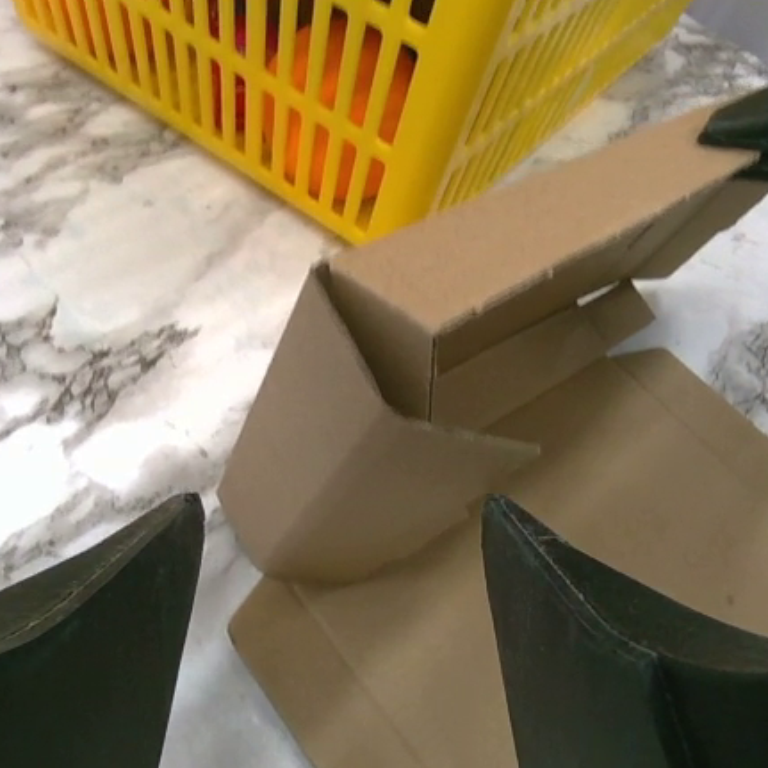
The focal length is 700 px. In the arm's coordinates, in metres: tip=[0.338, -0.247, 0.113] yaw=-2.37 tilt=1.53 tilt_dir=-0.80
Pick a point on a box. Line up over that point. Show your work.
Box: at (378, 469)
Spot straight below the gripper: (296, 658)
Error right in the image ≈ 0.008 m
Error up in the image ≈ 0.011 m
Image right, in the arm's axes = (cos(yaw), sin(yaw)) = (cos(-2.37), sin(-2.37)) = (-0.717, -0.697)
Image up, in the arm's axes = (-sin(yaw), cos(yaw)) = (0.697, -0.717)
Move = error right × image right + error up × image up = 0.008 × (-0.717, -0.697) + 0.011 × (0.697, -0.717) = (0.002, -0.013) m
New position = tip + move = (0.338, -0.247) + (0.002, -0.013) = (0.340, -0.260) m
Length of the move = √(0.002² + (-0.013)²) = 0.013 m
Lined up to begin with (within 0.02 m)? 0.013 < 0.02, so yes
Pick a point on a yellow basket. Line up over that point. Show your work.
Yellow basket: at (433, 86)
Spot straight below the gripper: (296, 658)
Error right in the image ≈ 0.025 m
Error up in the image ≈ 0.164 m
Image right, in the arm's axes = (cos(yaw), sin(yaw)) = (cos(-2.37), sin(-2.37)) = (-0.717, -0.697)
Image up, in the arm's axes = (-sin(yaw), cos(yaw)) = (0.697, -0.717)
Move = error right × image right + error up × image up = 0.025 × (-0.717, -0.697) + 0.164 × (0.697, -0.717) = (0.096, -0.135) m
New position = tip + move = (0.338, -0.247) + (0.096, -0.135) = (0.434, -0.382) m
Length of the move = √(0.096² + (-0.135)²) = 0.166 m
Lined up to begin with (within 0.02 m)? 0.166 ≥ 0.02, so no
